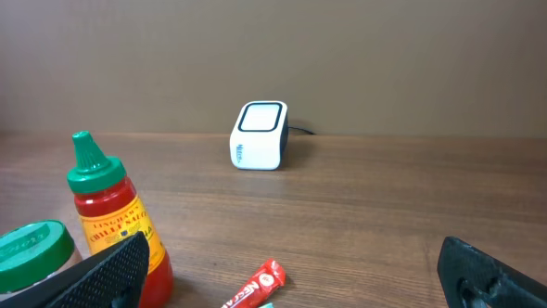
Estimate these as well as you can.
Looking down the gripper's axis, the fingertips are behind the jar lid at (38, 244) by 130 millimetres.
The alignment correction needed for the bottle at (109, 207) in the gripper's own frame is 147 millimetres left and 76 millimetres down.
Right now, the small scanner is 434 millimetres from the gripper tips.
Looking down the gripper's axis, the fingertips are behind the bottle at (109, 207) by 121 millimetres.
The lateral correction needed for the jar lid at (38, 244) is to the left.
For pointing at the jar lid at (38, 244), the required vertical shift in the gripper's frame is down.
